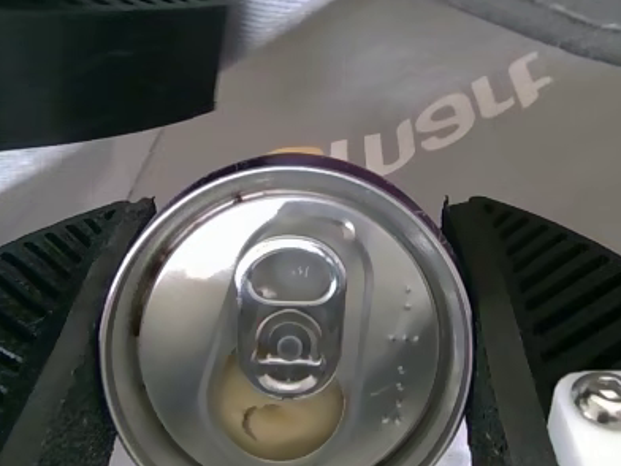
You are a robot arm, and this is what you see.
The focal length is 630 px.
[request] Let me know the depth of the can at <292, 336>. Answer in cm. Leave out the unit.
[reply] 9.1
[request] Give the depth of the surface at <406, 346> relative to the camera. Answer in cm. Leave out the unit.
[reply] 9.4
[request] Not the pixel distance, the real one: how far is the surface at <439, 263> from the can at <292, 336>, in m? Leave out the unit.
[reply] 0.024
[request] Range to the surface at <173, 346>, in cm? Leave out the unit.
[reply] 9.5
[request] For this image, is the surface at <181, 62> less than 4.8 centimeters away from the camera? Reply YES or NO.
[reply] NO.
